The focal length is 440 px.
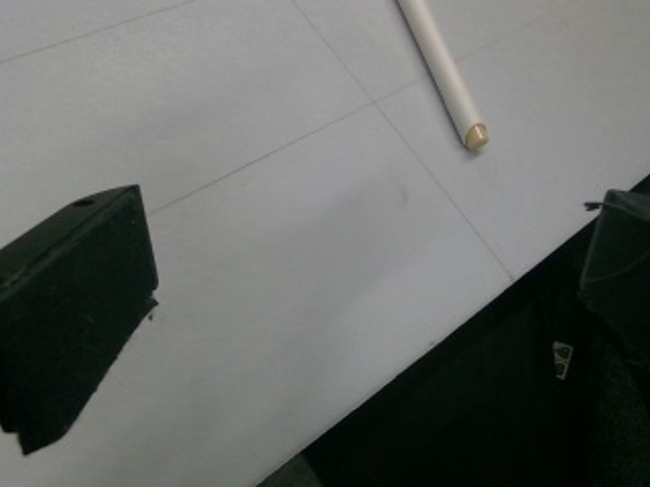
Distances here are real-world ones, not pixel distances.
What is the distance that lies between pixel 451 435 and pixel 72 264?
170mm

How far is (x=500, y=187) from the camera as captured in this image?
0.209 meters

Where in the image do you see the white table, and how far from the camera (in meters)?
(214,153), 0.190 meters

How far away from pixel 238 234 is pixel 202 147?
0.043 meters

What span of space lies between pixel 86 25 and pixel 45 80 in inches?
1.35

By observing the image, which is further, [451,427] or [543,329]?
[543,329]

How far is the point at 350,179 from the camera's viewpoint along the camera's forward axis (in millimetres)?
197

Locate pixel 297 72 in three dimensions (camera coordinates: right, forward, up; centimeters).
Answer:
(-1.3, 21.3, 8.3)

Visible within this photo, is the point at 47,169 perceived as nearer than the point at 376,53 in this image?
Yes

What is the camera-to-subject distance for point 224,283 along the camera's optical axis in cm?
17.1

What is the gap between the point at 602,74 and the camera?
9.83 inches

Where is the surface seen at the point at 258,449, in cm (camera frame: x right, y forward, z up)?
(-2.3, 15.2, -7.1)

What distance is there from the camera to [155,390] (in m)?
0.153

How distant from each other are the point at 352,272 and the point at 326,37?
0.125 meters

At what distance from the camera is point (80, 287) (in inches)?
2.69

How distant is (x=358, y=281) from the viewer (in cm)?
18.1

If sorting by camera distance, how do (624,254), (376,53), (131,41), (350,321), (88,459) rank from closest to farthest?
(624,254) < (88,459) < (350,321) < (131,41) < (376,53)

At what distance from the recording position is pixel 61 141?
180 mm
